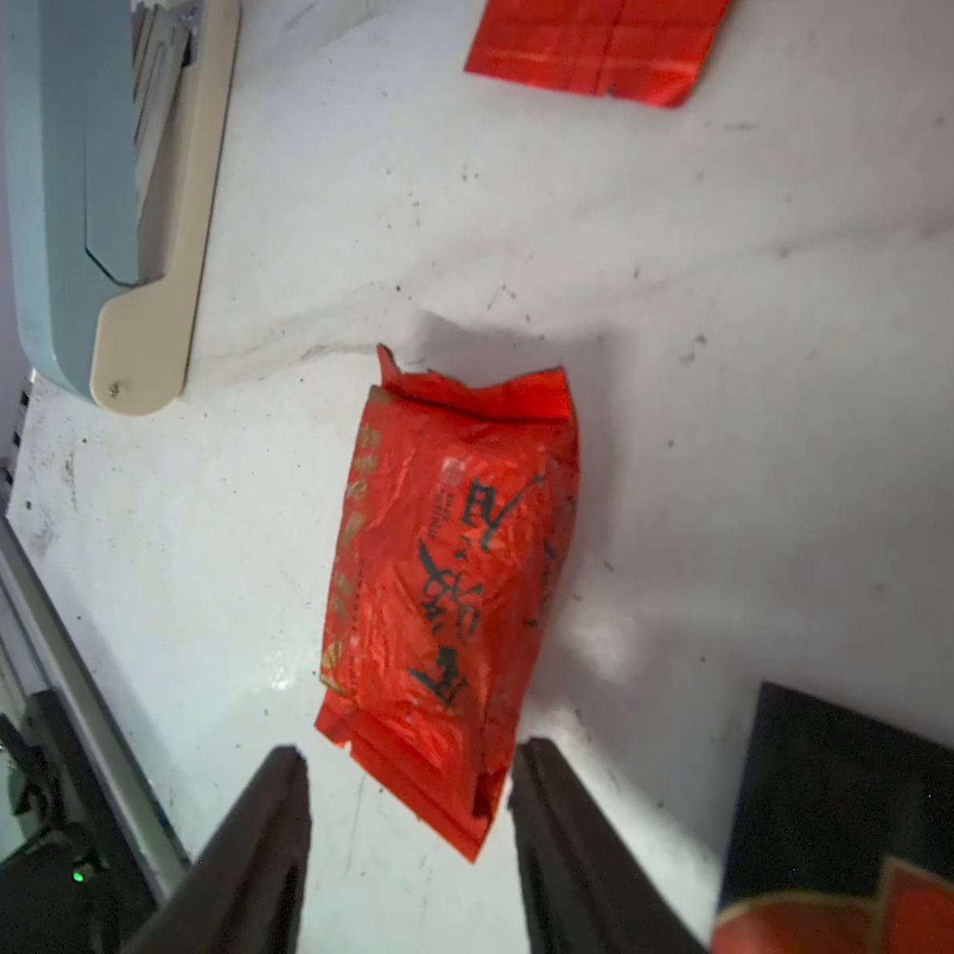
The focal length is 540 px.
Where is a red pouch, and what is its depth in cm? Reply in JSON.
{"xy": [458, 579], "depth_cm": 10.9}
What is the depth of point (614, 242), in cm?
11.5
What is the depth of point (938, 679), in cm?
8.5
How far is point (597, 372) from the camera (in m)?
0.117
